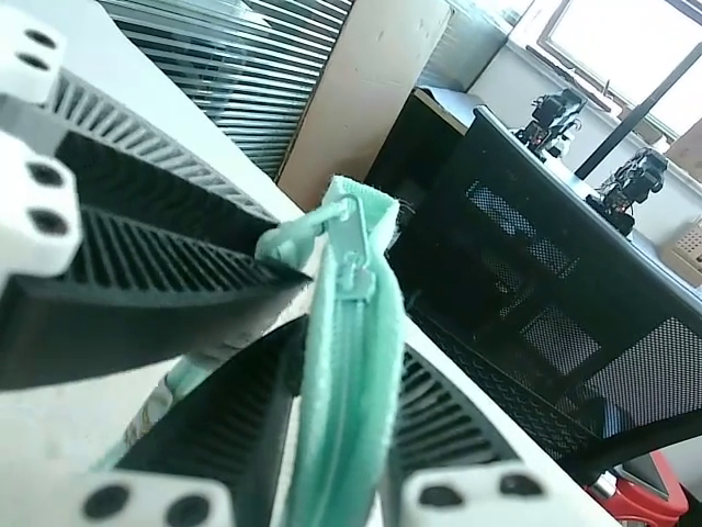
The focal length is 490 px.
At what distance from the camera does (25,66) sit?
0.085 meters

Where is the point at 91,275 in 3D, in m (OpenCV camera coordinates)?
(-0.039, 0.002, 0.071)

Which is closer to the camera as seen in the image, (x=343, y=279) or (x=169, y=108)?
(x=343, y=279)

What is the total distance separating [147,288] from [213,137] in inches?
17.05

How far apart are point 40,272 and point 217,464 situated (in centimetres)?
4.2

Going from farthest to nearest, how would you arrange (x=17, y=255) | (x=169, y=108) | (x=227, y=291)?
(x=169, y=108) > (x=227, y=291) > (x=17, y=255)

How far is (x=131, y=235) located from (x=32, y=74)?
0.034 metres

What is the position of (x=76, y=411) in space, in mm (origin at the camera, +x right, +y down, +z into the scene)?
(-143, 74, 249)

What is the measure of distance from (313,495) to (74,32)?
515 mm

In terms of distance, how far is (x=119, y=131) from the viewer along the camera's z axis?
10.0 centimetres

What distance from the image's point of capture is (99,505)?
0.071 metres

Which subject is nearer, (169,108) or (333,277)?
(333,277)

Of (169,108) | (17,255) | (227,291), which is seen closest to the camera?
(17,255)

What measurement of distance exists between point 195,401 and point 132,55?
1.622ft

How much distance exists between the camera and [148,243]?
0.085 metres

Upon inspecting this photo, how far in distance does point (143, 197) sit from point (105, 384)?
7.92 inches

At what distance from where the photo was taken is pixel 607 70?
91.94 inches

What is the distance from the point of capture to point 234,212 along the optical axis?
117 mm

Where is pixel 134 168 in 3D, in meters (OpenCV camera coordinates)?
(-0.046, -0.019, 0.101)

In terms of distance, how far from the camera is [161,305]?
0.077 metres

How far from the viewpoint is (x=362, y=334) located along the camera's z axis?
11.1 cm

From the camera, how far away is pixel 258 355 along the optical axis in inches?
4.50

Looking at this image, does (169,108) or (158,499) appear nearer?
(158,499)
